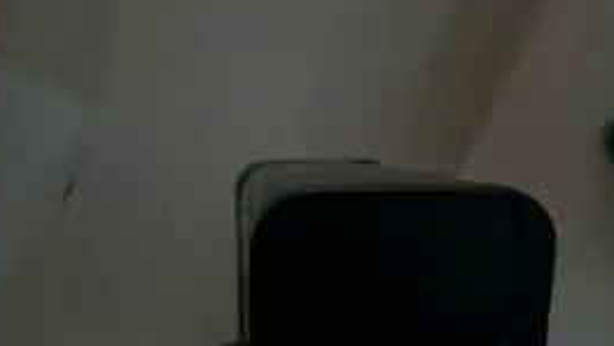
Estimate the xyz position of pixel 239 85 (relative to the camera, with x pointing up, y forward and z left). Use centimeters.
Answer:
(2.2, 20.2, 1.8)

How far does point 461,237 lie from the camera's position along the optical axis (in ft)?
0.26

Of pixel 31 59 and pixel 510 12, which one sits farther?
pixel 510 12

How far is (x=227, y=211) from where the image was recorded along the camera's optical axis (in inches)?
7.76

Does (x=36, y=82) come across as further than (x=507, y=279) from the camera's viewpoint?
Yes

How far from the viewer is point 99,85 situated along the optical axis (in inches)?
7.60

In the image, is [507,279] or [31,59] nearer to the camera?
[507,279]

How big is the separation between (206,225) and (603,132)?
122mm

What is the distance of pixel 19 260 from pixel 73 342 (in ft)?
0.08

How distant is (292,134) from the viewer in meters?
0.20

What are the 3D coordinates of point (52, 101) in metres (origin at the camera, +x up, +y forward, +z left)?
(0.017, 0.190, 0.063)

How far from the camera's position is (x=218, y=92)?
0.20 m

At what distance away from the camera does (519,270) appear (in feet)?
0.26

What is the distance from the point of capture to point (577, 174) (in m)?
0.22

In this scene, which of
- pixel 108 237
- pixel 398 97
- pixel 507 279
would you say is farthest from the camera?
pixel 398 97

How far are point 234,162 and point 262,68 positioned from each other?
2.6 centimetres

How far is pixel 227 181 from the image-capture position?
198 millimetres

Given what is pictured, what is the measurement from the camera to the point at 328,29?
0.21 metres

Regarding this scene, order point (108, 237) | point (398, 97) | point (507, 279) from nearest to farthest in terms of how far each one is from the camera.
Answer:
point (507, 279) → point (108, 237) → point (398, 97)

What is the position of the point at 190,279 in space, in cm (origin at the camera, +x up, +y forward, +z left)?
(-2.7, 19.3, 3.0)

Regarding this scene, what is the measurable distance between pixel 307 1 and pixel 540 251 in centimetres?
14.3

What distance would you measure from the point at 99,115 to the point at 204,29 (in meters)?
0.04
